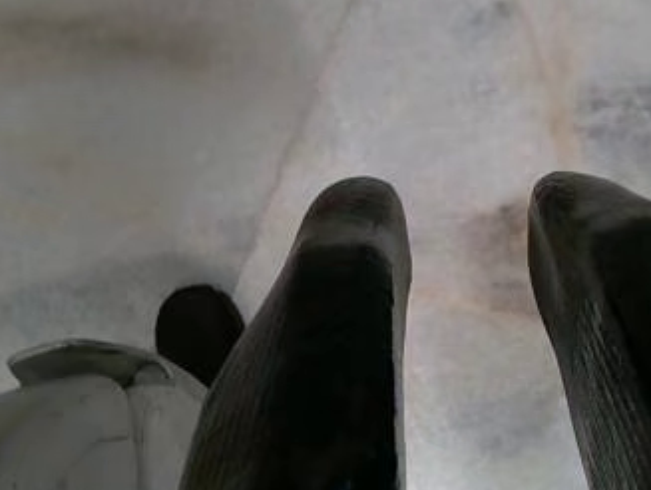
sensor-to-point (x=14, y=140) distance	66.5 cm
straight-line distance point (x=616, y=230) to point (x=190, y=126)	61.6 cm
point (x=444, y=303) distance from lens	66.8 cm
